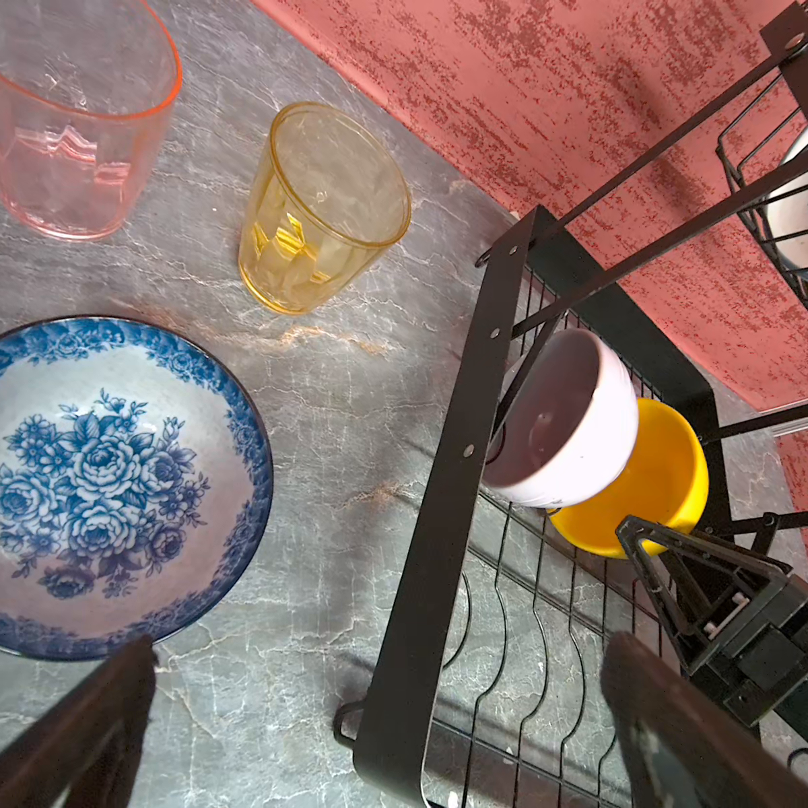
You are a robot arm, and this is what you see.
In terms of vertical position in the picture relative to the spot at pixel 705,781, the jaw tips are further up.
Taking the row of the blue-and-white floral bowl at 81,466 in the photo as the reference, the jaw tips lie below it.
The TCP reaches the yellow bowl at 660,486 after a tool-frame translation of 182 mm to the right, 87 mm down and 173 mm forward.
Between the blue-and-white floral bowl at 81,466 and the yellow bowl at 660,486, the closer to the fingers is the blue-and-white floral bowl.
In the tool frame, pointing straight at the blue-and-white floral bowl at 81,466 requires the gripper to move down.
